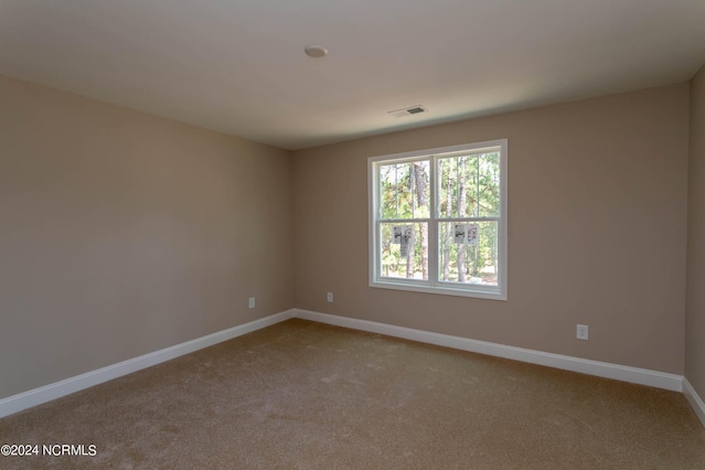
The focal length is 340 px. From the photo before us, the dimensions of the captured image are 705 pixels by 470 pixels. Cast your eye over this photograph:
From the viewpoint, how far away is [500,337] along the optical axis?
3405mm

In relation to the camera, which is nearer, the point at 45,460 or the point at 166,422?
the point at 45,460

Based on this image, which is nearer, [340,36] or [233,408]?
[340,36]

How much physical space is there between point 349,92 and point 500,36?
1179mm

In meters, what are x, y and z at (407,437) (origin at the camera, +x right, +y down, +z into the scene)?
(0.34, 1.26, 2.13)

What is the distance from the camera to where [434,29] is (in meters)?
1.91

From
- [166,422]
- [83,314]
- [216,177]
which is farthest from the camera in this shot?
[216,177]

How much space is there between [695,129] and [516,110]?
1.26 meters

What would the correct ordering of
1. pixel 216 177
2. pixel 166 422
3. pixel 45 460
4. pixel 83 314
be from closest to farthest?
pixel 45 460, pixel 166 422, pixel 83 314, pixel 216 177

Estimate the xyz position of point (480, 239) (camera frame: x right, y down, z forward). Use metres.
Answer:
(1.33, 0.05, 3.57)

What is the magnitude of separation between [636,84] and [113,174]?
434 centimetres

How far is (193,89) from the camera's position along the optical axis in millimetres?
2693

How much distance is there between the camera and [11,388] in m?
2.46

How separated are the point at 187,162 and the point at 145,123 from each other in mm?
517

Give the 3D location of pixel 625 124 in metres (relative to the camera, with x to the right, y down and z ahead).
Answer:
(2.22, -0.90, 2.80)

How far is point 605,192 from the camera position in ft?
9.47

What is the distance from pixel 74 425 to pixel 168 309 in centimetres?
127

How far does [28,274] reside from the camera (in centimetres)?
254

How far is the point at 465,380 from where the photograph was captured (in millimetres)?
2902

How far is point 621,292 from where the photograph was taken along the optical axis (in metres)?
2.85

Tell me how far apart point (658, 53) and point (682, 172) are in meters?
0.99

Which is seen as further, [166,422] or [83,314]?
[83,314]

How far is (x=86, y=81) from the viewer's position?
253cm
